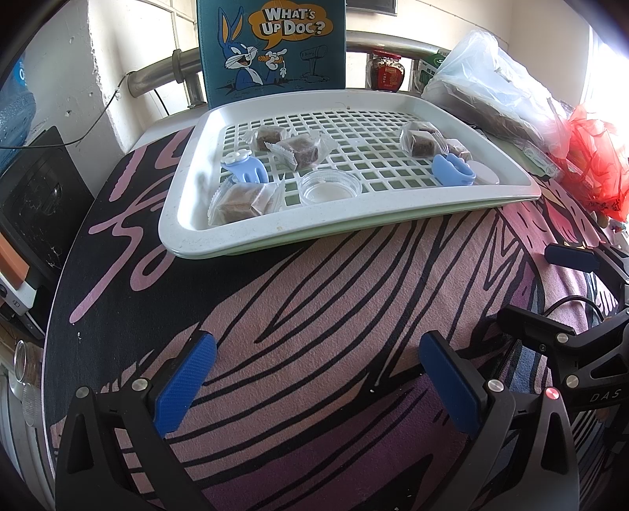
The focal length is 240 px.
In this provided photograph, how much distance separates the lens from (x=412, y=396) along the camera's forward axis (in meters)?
0.09

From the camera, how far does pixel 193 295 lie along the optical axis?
0.13 meters

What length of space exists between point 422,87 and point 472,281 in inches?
21.51

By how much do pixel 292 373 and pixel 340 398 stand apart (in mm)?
25

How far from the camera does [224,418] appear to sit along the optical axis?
0.09 metres

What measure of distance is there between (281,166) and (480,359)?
0.19 meters

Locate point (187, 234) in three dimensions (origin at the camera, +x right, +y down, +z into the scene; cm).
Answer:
(-6.4, -1.5, 10.8)

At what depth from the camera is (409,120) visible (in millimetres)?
267

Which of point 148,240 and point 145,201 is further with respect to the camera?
point 145,201

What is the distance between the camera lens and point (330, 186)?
0.16m

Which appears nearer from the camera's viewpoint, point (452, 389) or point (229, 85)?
point (452, 389)

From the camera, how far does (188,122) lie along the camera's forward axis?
319mm

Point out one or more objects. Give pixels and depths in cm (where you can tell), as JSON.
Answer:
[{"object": "blue clip", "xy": [244, 169], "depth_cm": 14.5}, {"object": "white lid", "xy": [486, 175], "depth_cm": 16.7}, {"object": "clear dish", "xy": [329, 187]}]

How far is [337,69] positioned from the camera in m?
0.33

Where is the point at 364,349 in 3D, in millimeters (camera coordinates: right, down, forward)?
(24, 41, 110)

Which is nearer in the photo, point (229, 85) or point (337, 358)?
point (337, 358)

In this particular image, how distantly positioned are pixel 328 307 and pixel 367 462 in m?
0.08

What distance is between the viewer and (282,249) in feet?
0.48
